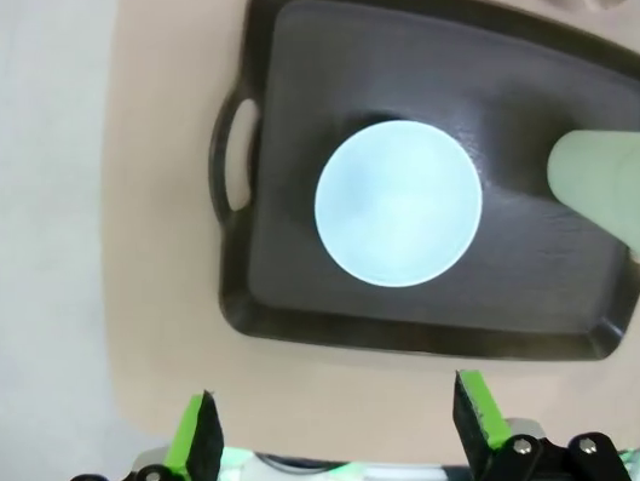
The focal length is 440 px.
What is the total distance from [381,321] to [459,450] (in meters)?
0.224

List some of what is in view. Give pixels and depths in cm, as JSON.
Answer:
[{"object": "blue bowl", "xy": [398, 204], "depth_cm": 30.8}]

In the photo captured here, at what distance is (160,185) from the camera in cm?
32.5

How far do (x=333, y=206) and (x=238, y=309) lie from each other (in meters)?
0.122

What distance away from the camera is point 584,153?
28.1 centimetres

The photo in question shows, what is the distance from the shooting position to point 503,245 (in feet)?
1.228

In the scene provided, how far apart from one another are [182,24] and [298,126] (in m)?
0.119

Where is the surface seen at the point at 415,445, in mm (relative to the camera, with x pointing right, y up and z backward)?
(108, -228, -447)

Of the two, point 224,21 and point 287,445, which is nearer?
point 224,21

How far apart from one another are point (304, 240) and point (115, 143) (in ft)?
0.555

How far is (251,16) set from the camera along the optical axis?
0.960ft

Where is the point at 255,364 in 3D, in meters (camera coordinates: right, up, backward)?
(-0.057, -0.112, -0.384)

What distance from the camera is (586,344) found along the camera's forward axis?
0.407 m

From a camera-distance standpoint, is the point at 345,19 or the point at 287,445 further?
the point at 287,445

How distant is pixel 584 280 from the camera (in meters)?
0.399

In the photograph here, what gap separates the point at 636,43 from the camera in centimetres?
33.4

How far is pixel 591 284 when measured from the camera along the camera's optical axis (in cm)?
40.2
